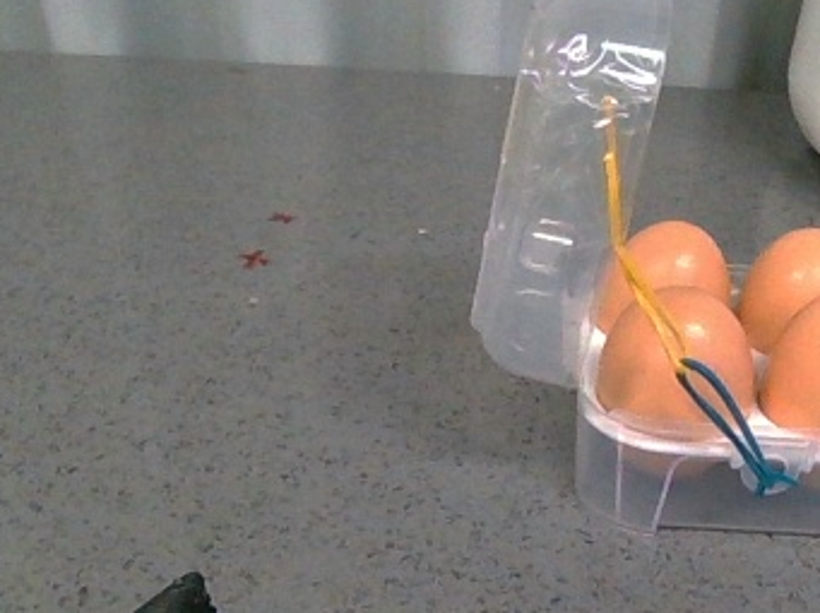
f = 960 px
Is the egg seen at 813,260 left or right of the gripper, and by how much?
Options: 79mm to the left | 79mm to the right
79mm to the right
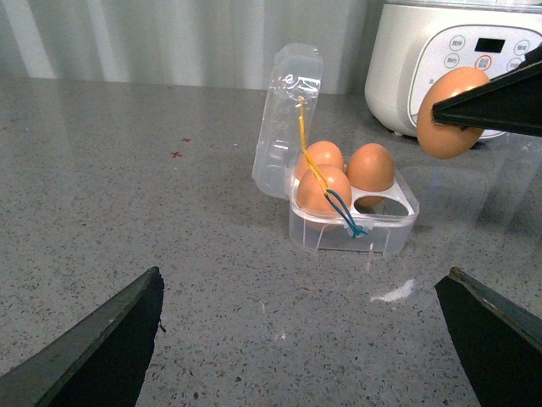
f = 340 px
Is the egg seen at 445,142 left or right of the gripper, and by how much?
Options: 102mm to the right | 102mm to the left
102mm to the right
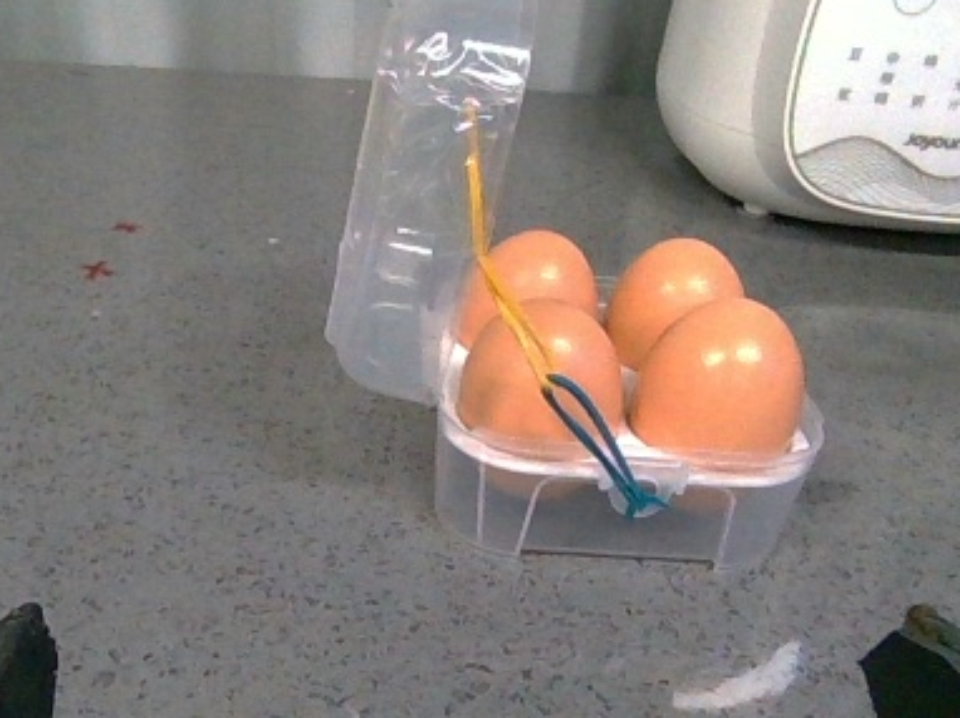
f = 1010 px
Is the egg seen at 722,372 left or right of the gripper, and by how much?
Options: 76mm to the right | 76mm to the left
76mm to the right
